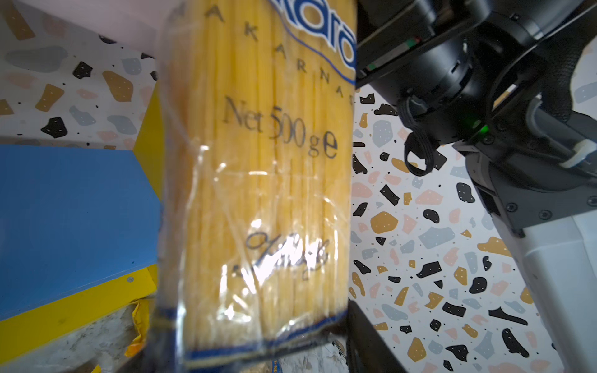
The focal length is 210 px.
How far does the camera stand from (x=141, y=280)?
37.8 cm

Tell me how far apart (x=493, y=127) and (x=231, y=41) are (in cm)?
16.8

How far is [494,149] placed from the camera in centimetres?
14.0

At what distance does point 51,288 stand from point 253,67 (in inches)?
11.91

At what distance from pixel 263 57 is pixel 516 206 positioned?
0.189m

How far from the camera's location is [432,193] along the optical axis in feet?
1.572

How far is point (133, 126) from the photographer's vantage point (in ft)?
1.557

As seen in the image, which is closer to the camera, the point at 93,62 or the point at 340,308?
the point at 340,308

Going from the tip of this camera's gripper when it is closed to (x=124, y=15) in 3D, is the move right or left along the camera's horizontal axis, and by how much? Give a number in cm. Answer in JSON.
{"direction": "left", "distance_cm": 7.5}

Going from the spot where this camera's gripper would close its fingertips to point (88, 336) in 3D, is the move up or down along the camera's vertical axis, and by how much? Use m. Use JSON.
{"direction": "down", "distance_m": 0.138}

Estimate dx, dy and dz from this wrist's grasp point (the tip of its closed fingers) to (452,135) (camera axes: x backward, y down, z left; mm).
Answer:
(-73, -97, -126)

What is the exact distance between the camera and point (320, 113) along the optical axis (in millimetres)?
76

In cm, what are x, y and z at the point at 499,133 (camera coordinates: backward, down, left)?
(-13.6, -3.9, -13.3)

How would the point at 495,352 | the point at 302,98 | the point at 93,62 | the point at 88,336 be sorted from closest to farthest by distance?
the point at 302,98, the point at 88,336, the point at 93,62, the point at 495,352

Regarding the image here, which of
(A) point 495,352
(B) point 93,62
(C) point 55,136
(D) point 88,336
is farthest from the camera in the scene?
(A) point 495,352

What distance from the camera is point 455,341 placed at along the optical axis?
497 millimetres

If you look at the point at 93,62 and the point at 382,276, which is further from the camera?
the point at 382,276

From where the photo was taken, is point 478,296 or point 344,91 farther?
point 478,296

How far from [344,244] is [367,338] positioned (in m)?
0.030

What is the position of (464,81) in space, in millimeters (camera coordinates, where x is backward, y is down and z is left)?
(-141, -72, -114)

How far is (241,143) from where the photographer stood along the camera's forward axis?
0.061m

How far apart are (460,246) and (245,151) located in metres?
0.576

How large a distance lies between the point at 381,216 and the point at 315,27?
20.66 inches

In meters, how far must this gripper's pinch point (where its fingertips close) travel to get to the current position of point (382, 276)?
0.543

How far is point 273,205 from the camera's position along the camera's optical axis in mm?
66

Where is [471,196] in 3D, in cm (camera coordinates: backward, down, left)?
(-44.9, 0.0, -37.9)

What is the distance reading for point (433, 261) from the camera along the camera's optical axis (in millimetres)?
499
